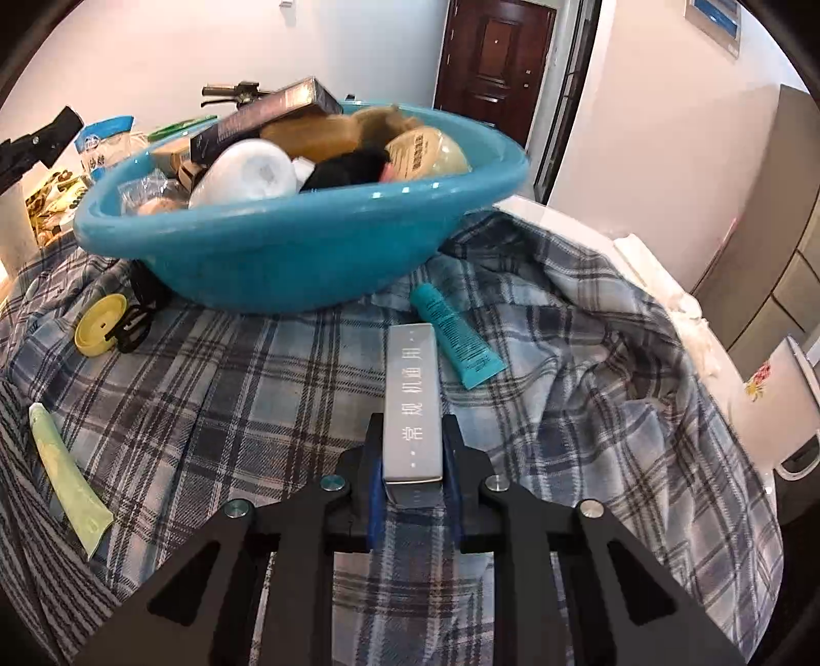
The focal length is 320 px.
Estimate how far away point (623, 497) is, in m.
0.120
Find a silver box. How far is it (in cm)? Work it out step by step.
Position in the image: (414, 404)
Edges: (384, 415), (440, 415)
Apparent span = 440 − 384 = 56 px
Real span ≈ 1.9 cm
Distance from the camera = focal length × real span / apparent span = 320 × 1.9 / 56 = 10.9 cm
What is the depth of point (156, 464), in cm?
10.9
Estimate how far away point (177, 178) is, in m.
0.176
